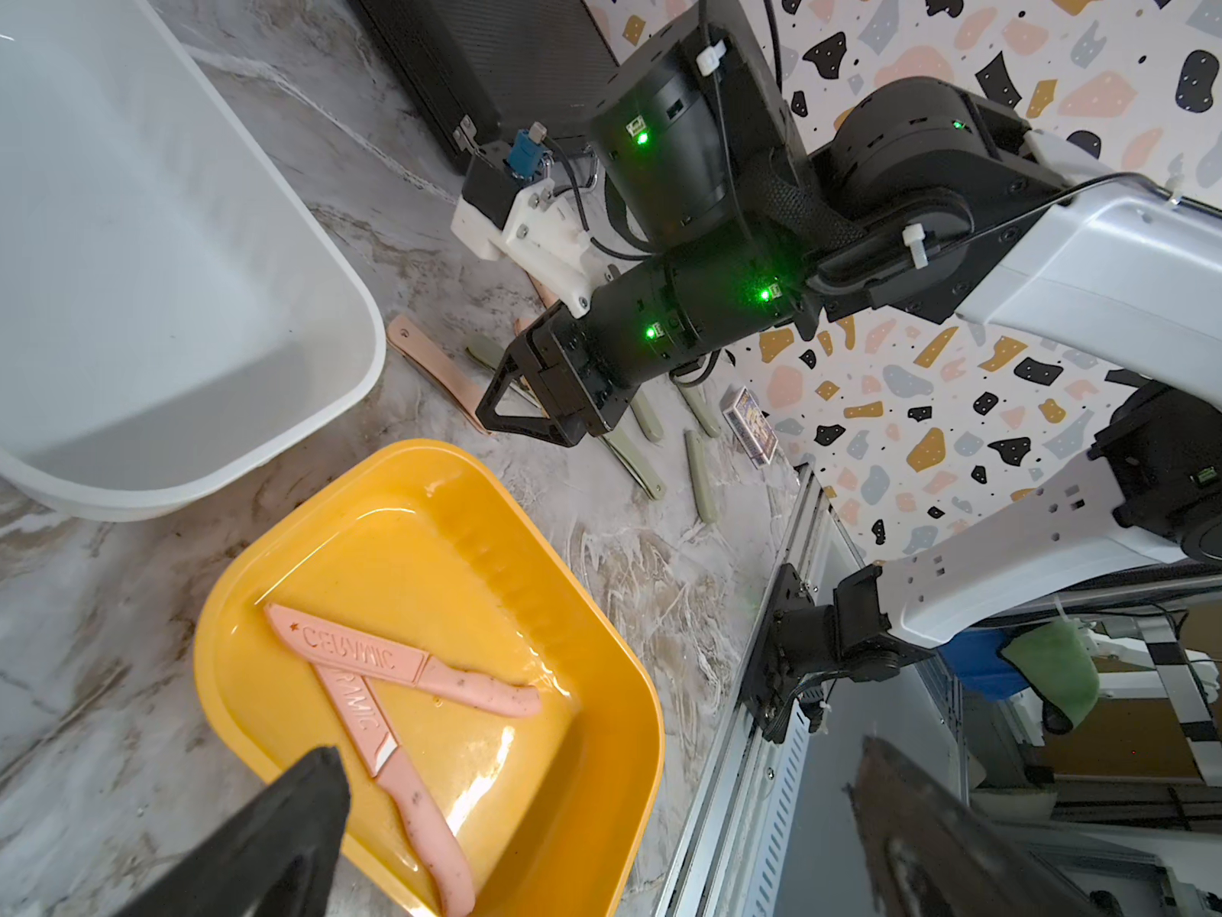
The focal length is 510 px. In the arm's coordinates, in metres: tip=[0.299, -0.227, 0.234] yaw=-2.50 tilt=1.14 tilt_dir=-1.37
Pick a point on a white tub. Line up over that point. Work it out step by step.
White tub: at (127, 319)
Where the gripper would land: (283, 774)
Gap right in the image ≈ -0.117 m
Gap up in the image ≈ 0.180 m
Image right, in the arm's axes = (cos(yaw), sin(yaw)) = (cos(-2.50), sin(-2.50)) = (-0.801, -0.598)
Image up, in the arm's axes = (-sin(yaw), cos(yaw)) = (0.598, -0.801)
Move = gap right × image right + gap up × image up = -0.117 × (-0.801, -0.598) + 0.180 × (0.598, -0.801) = (0.201, -0.074) m
Goal = tip + move = (0.299, -0.227) + (0.201, -0.074) = (0.500, -0.301) m
Distance to move = √(0.201² + (-0.074)²) = 0.214 m
Lined up before the move (within 0.02 m)? 0.214 ≥ 0.02, so no
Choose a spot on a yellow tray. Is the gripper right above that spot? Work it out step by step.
Yellow tray: at (412, 555)
Where the gripper would land: (283, 774)
Gap right in the image ≈ 0.039 m
Gap up in the image ≈ 0.106 m
Image right, in the arm's axes = (cos(yaw), sin(yaw)) = (cos(-2.50), sin(-2.50)) = (-0.801, -0.598)
Image up, in the arm's axes = (-sin(yaw), cos(yaw)) = (0.598, -0.801)
Move = gap right × image right + gap up × image up = 0.039 × (-0.801, -0.598) + 0.106 × (0.598, -0.801) = (0.032, -0.108) m
Goal = tip + move = (0.299, -0.227) + (0.032, -0.108) = (0.331, -0.335) m
Distance to move = √(0.032² + (-0.108)²) = 0.113 m
Lined up (within 0.02 m)? 0.113 ≥ 0.02, so no
